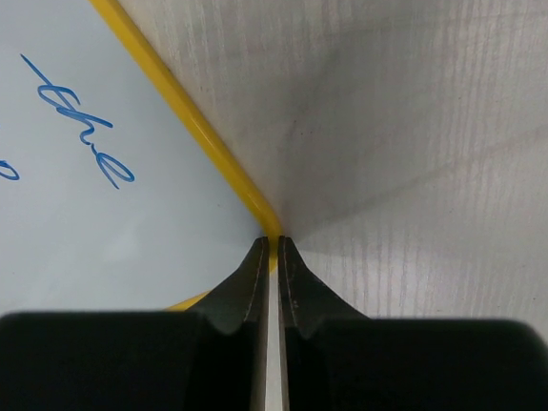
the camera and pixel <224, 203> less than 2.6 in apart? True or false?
false

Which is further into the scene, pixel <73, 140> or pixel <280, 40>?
pixel <73, 140>

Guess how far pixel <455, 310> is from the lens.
5.7 in

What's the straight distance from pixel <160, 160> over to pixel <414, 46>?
3.8 in

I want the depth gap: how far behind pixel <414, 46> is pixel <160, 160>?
1.6 in

